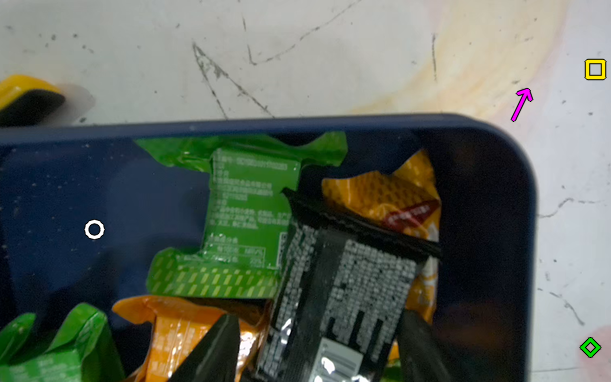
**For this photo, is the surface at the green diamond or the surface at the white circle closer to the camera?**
The surface at the white circle

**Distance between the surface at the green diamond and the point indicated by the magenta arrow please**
0.138 m

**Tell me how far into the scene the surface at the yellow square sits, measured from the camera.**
0.122 m

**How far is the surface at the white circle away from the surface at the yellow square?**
0.239 m

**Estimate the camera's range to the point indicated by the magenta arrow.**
0.122 m

